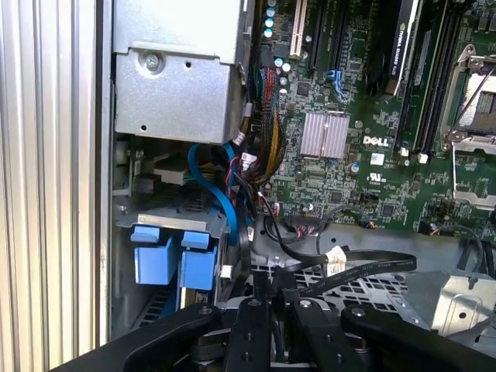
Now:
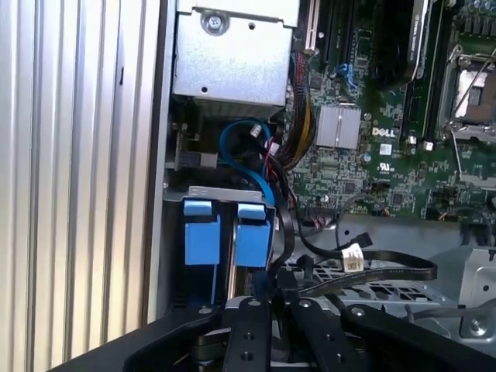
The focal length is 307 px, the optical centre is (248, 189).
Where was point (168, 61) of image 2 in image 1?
[106, 102]
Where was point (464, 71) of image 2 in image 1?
[474, 75]
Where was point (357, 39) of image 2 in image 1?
[351, 41]
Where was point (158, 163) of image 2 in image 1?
[102, 195]
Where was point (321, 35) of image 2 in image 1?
[308, 38]
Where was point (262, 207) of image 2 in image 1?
[207, 235]
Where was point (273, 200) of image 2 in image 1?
[234, 219]
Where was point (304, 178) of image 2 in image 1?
[288, 186]
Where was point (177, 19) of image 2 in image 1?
[114, 59]
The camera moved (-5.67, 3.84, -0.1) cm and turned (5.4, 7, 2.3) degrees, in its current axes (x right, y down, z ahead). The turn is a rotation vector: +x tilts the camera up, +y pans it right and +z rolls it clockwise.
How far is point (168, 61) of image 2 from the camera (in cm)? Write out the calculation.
Same point in image 1: (106, 102)
Lens distortion: small
With the camera's turn undone = (106, 102) rotated by (-5.4, -7, -2.3) degrees = (58, 135)
Disparity in x = 58 - 168 = -110 px
Pixels from centre = 58 - 248 = -190 px
Depth = (focal length * move right - pixels from centre * move ahead) / disparity = (307 * (-5.67) - (-190) * (-0.1)) / (-110) = (-1740.69 - 19) / (-110) = -1759.69 / (-110) = 16.0 cm
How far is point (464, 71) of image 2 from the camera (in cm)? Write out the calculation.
Same point in image 1: (474, 75)
Lens distortion: small
With the camera's turn undone = (474, 75) rotated by (-5.4, -7, -2.3) degrees = (412, 107)
Disparity in x = 412 - 464 = -52 px
Pixels from centre = 412 - 248 = 164 px
Depth = (focal length * move right - pixels from centre * move ahead) / disparity = (307 * (-5.67) - 164 * (-0.1)) / (-52) = (-1740.69 - (-16.4)) / (-52) = -1724.29 / (-52) = 33.2 cm
